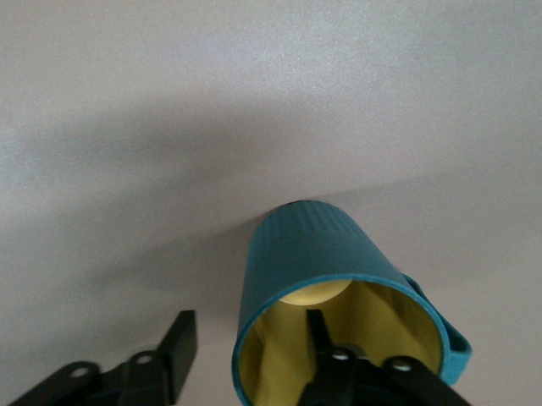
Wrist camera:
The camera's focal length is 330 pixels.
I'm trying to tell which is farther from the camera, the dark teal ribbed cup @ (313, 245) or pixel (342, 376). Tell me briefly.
The dark teal ribbed cup @ (313, 245), it's more distant.

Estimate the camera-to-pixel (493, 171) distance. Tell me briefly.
The depth is 20.4 cm.

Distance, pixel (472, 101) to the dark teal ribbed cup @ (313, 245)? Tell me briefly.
Roughly 13.7 cm.

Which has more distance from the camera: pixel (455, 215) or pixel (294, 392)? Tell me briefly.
Looks like pixel (455, 215).

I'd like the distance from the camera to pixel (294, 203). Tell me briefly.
It's 20.1 cm away.

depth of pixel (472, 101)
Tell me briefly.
It's roughly 19.1 cm from the lens.

